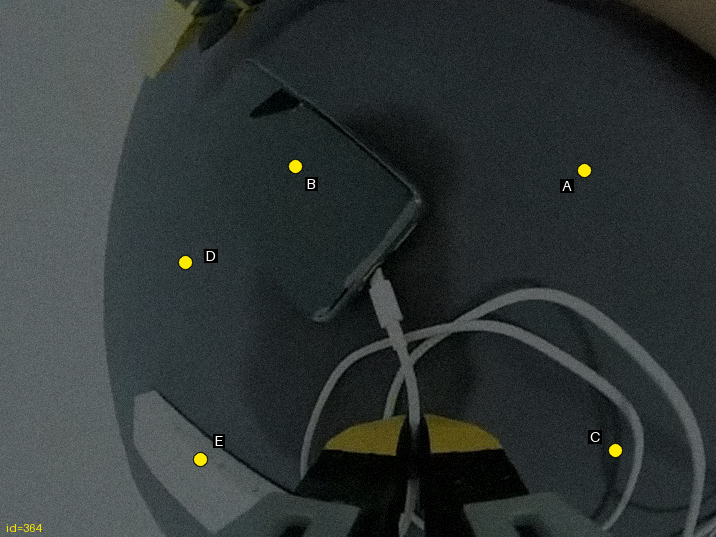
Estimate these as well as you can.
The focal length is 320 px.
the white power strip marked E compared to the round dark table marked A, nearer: round dark table
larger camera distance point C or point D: point D
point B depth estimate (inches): 6
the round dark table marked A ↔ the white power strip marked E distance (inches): 11
